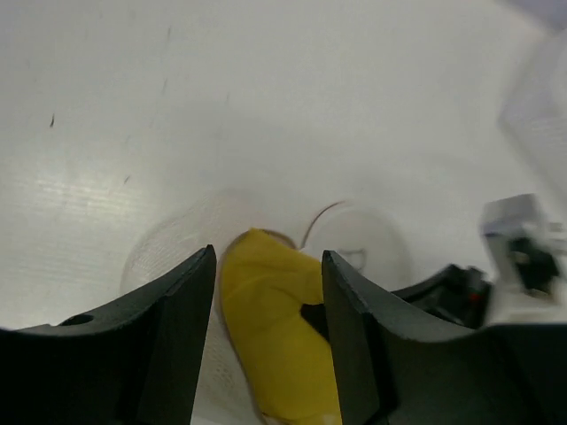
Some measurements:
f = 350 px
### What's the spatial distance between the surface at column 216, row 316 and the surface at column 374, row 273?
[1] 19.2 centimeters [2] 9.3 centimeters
1

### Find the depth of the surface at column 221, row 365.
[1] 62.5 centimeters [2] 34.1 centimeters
2

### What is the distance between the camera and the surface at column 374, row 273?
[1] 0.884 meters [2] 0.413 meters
2

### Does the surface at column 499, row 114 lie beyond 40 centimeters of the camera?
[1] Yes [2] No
1

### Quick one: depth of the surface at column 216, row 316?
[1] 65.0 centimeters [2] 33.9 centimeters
2

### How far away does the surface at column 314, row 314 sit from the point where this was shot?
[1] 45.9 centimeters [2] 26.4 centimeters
2

